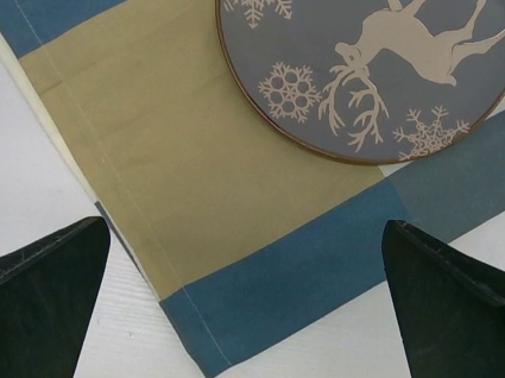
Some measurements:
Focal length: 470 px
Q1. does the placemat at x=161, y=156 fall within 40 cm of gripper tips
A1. Yep

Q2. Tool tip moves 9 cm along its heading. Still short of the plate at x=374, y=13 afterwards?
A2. Yep

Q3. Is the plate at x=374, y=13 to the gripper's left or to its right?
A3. Confirmed: right.

